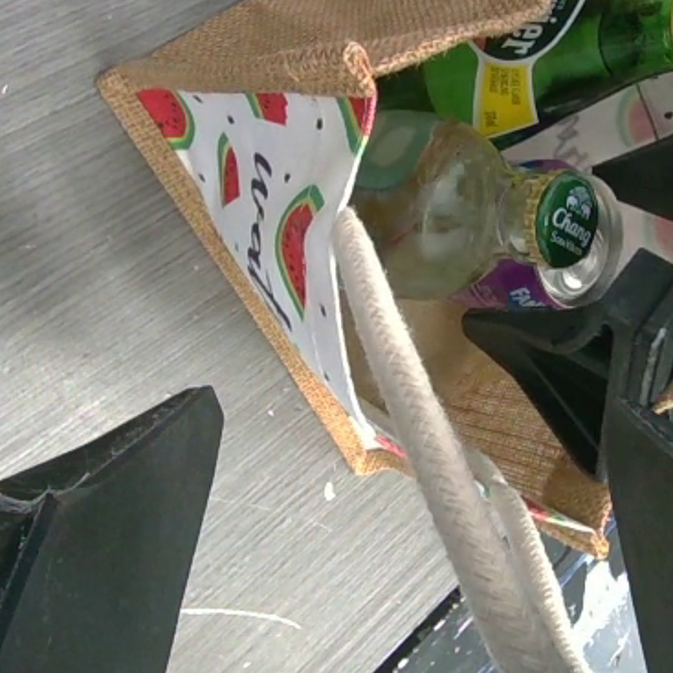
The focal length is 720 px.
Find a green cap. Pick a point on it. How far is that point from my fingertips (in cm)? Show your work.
Where the fingertips would meet: at (408, 406), depth: about 14.9 cm
Green cap: at (563, 202), depth: about 19.5 cm
Forward = object depth - fingertip depth = 19.5 - 14.9 = 4.6 cm
Right of the fingertips: about 4.2 cm
Down from the fingertips: about -5.0 cm
Straight-line distance = sqrt(forward^2 + right^2 + down^2) = sqrt(4.6^2 + 4.2^2 + (-5.0)^2) = 8.0 cm
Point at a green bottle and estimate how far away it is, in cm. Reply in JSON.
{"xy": [596, 44], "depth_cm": 22.3}
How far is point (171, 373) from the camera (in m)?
0.31
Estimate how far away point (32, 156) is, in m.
0.26
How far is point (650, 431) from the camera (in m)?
0.12
